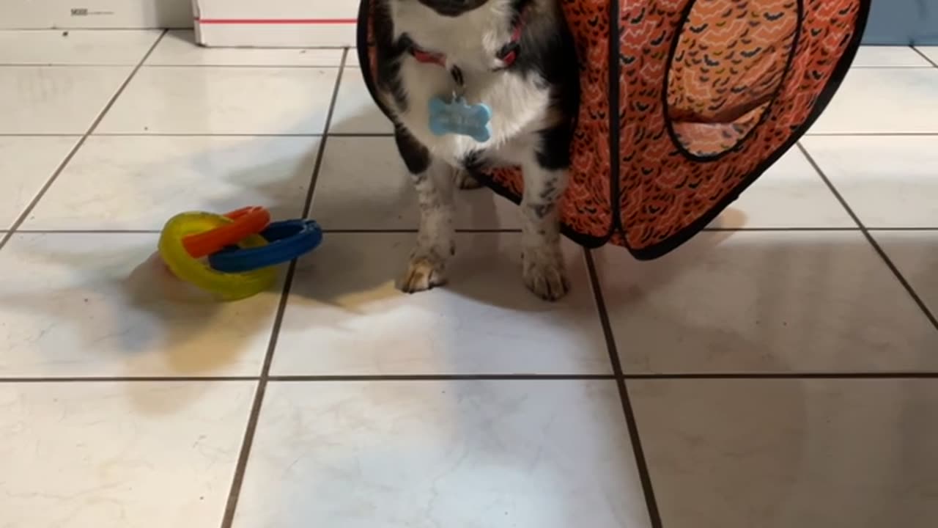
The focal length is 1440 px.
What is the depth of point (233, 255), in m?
1.373
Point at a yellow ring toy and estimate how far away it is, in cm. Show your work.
Pixel: (201, 269)
Edges: (163, 229), (263, 290)
Size in the image = √((263 − 163)² + (290 − 229)²) = 117 px
Actual size ≈ 11.2 cm
Depth = focal length × actual size / size in the image = 1440 × 11.2 / 117 = 137.8 cm
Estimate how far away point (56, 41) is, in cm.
201.3
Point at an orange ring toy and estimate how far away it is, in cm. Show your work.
Pixel: (228, 231)
Edges: (187, 251), (270, 211)
Size in the image = √((270 − 187)² + (251 − 211)²) = 92 px
Actual size ≈ 8.9 cm
Depth = focal length × actual size / size in the image = 1440 × 8.9 / 92 = 139.3 cm
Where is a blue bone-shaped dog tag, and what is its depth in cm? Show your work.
Pixel: (459, 119)
Edges: (429, 112), (491, 126)
Size in the image = √((491 − 429)² + (126 − 112)²) = 64 px
Actual size ≈ 5.5 cm
Depth = focal length × actual size / size in the image = 1440 × 5.5 / 64 = 123.8 cm
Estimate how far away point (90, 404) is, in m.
1.254
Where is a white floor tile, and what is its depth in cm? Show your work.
Pixel: (438, 317)
Edges: (289, 306), (599, 323)
Size in the image = √((599 − 289)² + (323 − 306)²) = 310 px
Actual size ≈ 29.4 cm
Depth = focal length × actual size / size in the image = 1440 × 29.4 / 310 = 136.6 cm
